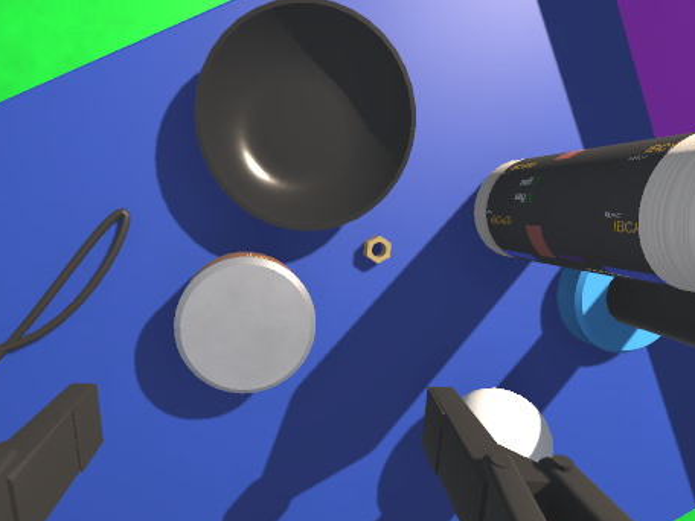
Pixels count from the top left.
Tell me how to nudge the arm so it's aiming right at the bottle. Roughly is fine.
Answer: Go 155 mm right and 62 mm up.
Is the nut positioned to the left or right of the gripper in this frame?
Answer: Right.
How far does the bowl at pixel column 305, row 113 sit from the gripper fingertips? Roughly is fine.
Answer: That's about 196 mm.
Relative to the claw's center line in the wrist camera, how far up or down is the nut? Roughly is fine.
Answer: 19 mm up relative to the gripper axis.
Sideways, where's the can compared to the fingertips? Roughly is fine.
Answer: Should be 20 mm left.
